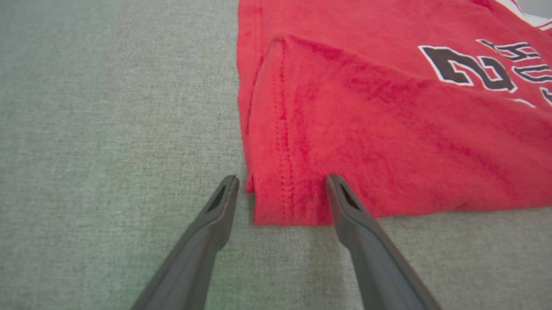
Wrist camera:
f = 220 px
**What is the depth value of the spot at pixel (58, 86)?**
12.5 centimeters.

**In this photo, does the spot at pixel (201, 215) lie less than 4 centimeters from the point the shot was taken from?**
Nope.

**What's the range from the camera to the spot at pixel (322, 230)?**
10.0 centimeters.

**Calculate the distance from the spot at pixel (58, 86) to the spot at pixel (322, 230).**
16.8 centimeters.

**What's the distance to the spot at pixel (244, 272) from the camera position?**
8.7 centimeters.

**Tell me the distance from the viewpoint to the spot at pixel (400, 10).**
20.1 centimeters.

